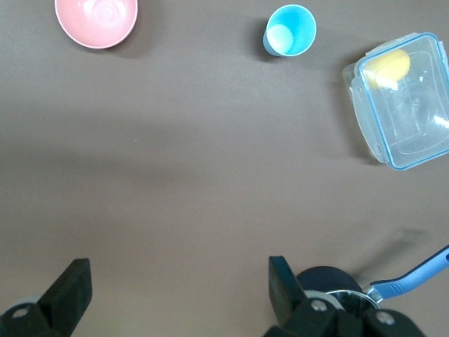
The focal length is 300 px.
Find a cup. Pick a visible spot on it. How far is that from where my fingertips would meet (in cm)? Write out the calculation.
Where the fingertips would meet: at (181, 260), depth ≈ 16.4 cm
Cup: at (291, 27), depth ≈ 52.2 cm
Forward = object depth − fingertip depth = 52.2 − 16.4 = 35.8 cm
Right of the fingertips ≈ 16.8 cm
Down from the fingertips ≈ -27.3 cm
Total distance = √(forward² + right² + down²) = √(35.8² + 16.8² + (-27.3)²) = 48.1 cm
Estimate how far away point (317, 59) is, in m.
0.545
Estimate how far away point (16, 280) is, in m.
0.633
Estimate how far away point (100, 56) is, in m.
0.548
